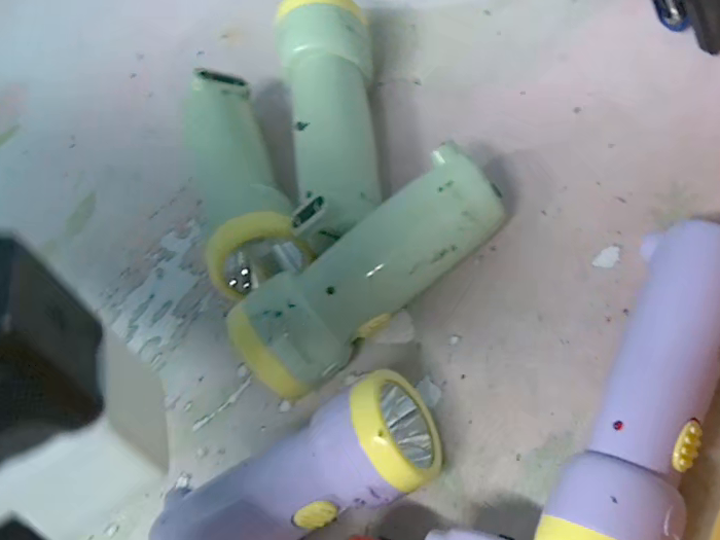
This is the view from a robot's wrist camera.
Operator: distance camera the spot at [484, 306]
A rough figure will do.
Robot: 12 inches
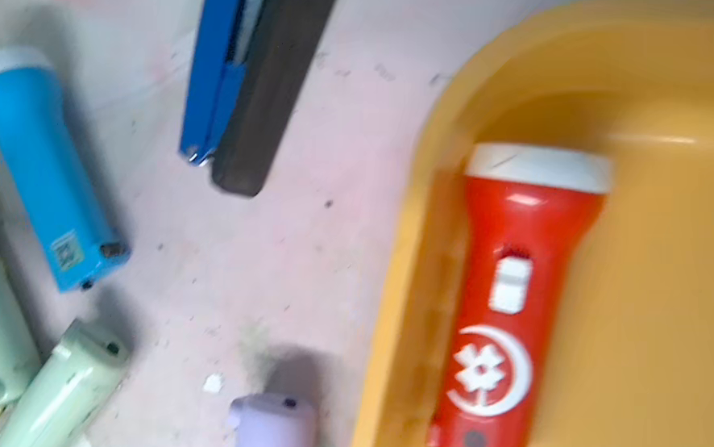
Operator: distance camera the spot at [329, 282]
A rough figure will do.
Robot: 10 inches
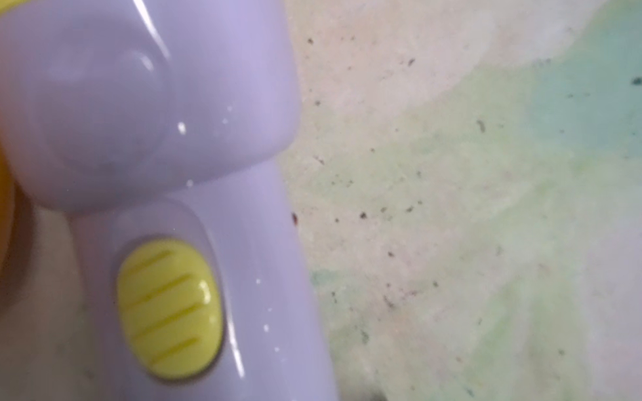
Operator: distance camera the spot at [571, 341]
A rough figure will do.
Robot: 4 inches
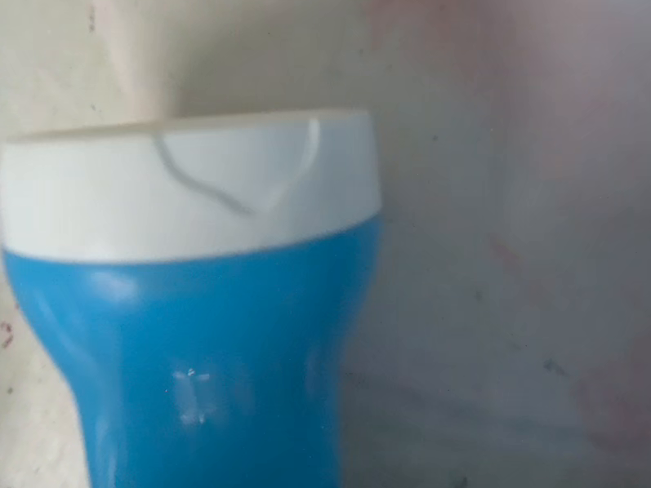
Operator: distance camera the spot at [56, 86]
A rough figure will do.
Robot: 4 inches
